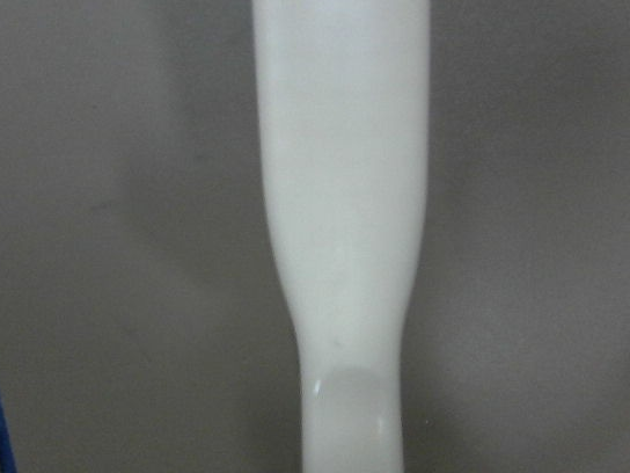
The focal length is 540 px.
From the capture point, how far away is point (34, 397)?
24.9 centimetres

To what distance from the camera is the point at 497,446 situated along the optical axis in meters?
0.24

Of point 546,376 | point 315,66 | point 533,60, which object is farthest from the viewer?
point 546,376

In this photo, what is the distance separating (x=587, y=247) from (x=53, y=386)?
24.3 centimetres

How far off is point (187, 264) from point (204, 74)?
3.15 inches

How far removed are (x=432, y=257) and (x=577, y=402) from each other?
0.09 m

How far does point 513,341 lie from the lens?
9.08 inches

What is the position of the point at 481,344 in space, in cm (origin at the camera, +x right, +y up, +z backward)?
(7.1, -4.6, -23.2)

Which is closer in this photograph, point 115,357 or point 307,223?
point 307,223

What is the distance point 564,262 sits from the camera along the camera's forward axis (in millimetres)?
222

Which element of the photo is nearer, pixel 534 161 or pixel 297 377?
pixel 534 161

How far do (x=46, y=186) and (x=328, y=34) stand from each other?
0.497ft

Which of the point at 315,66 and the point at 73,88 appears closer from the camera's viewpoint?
the point at 315,66

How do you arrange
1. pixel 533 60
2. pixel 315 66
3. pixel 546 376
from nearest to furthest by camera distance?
pixel 315 66
pixel 533 60
pixel 546 376

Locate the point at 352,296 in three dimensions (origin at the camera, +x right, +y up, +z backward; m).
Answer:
(0.010, -0.016, -0.147)

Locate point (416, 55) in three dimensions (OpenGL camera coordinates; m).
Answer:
(0.027, 0.048, -0.143)

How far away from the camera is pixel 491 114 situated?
21.1 cm

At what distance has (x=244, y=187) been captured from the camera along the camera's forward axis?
0.22 metres

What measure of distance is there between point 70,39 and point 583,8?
0.20 metres

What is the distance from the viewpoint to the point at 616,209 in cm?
21.6

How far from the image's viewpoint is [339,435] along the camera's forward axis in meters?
0.15

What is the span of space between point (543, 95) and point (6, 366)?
0.26m

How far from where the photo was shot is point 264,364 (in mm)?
239
